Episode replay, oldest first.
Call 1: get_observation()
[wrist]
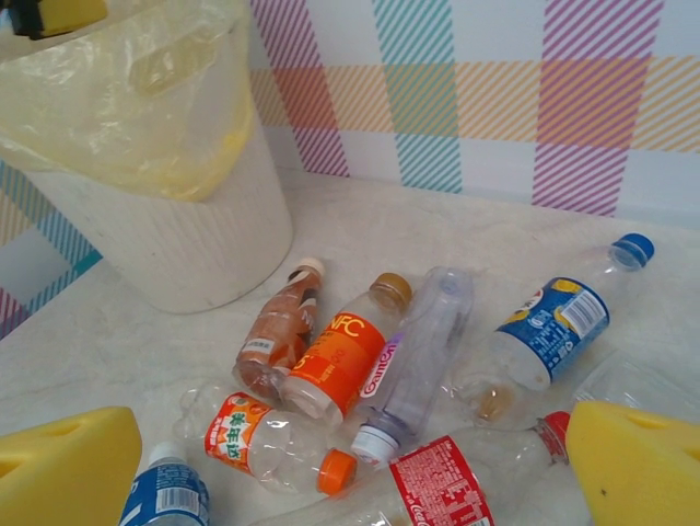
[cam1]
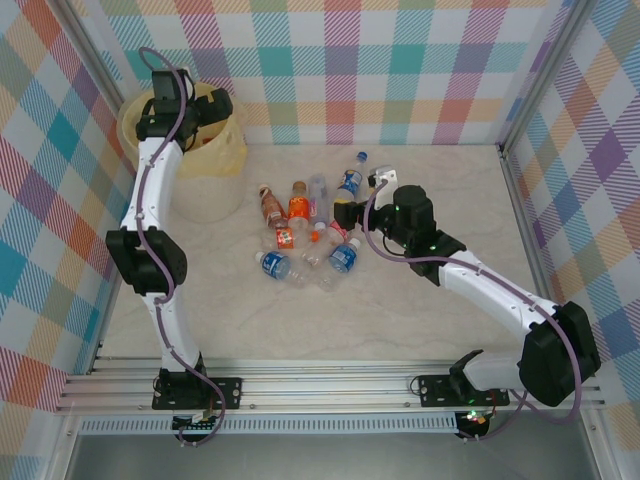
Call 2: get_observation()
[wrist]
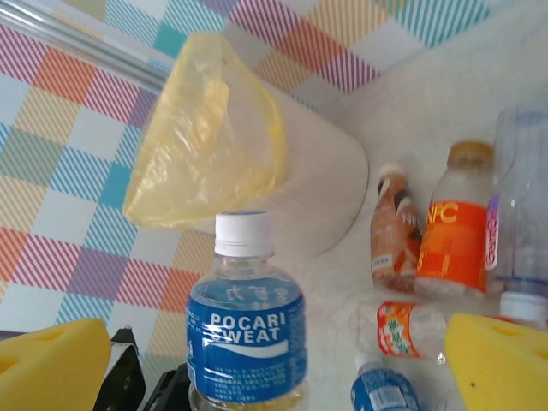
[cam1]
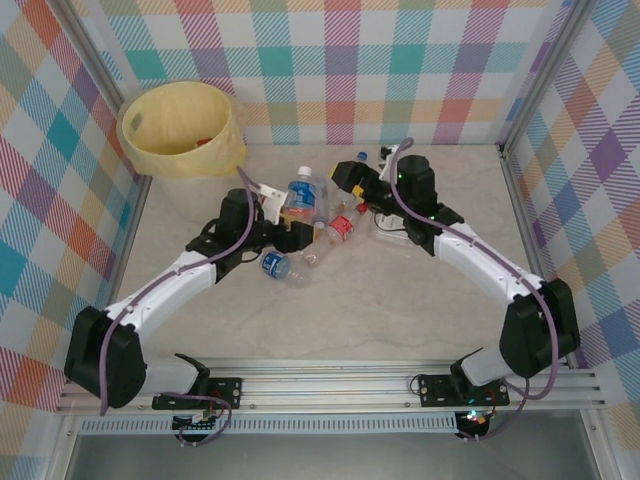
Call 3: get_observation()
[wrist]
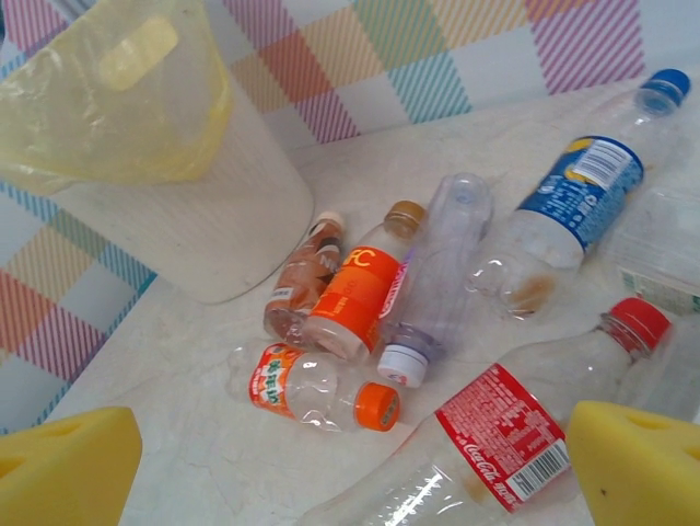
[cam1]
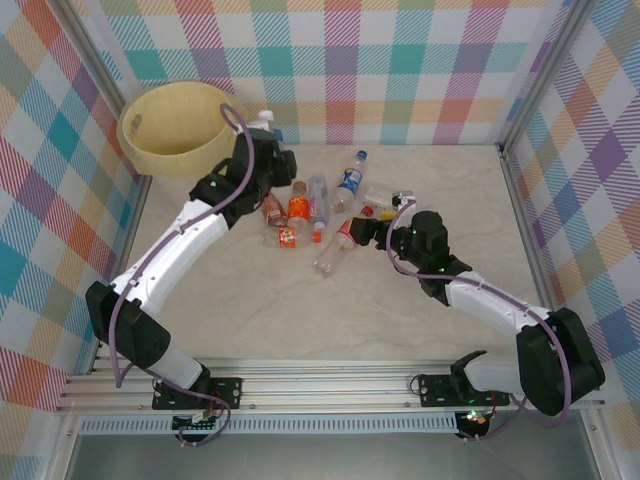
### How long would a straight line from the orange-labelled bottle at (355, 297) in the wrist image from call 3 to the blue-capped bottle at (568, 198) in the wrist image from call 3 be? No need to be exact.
approx. 16 centimetres

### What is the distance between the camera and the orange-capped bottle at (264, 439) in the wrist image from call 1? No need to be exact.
approx. 31 centimetres

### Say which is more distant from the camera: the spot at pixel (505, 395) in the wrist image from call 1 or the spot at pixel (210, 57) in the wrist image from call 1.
the spot at pixel (210, 57) in the wrist image from call 1

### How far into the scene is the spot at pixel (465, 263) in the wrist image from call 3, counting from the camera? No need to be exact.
approx. 33 centimetres

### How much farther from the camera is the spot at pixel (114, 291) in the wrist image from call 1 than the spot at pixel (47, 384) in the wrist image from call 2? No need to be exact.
51 centimetres

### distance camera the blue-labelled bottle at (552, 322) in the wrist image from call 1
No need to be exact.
approx. 32 centimetres

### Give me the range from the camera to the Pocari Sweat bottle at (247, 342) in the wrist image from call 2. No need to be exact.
approx. 15 centimetres

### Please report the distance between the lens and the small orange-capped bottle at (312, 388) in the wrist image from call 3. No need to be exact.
approx. 30 centimetres

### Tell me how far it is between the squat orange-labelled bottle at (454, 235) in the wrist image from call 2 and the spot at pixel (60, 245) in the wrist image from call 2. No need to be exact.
approx. 64 centimetres

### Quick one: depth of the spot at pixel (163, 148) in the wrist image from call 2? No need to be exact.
approx. 35 centimetres

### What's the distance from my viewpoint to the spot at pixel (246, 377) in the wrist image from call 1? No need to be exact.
approx. 38 centimetres

